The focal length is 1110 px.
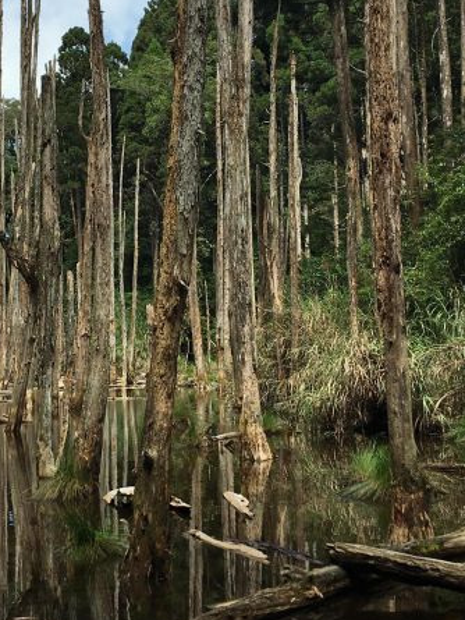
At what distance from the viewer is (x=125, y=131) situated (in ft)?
135

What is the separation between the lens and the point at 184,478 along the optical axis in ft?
48.3

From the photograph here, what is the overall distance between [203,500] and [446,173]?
11598mm

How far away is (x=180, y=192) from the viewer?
8.45m

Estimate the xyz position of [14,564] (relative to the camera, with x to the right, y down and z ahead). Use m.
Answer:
(-1.84, 2.15, 9.28)

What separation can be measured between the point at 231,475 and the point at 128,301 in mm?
27655

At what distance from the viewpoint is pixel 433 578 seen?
22.3ft

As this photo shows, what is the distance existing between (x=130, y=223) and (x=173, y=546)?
34.0 metres

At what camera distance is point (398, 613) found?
301 inches

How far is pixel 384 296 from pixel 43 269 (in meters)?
6.99

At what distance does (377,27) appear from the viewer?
9.39 m

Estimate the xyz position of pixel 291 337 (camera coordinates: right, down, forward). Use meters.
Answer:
(1.08, 0.51, 20.79)

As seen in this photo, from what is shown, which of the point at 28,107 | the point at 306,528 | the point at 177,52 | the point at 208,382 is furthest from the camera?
the point at 208,382

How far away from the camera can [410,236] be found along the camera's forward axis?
21.8 metres

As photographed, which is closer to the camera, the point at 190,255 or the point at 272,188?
the point at 190,255

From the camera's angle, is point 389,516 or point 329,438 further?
point 329,438

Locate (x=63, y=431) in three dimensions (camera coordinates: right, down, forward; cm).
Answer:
(-275, 196, 1787)

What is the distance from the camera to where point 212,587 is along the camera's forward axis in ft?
27.2

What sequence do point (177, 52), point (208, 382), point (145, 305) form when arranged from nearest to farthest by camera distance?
point (177, 52) < point (208, 382) < point (145, 305)

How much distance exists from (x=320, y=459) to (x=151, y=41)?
1237 inches

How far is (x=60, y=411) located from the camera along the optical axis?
19.4m

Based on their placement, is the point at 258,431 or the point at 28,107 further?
the point at 28,107

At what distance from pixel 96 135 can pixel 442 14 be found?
17.2 meters
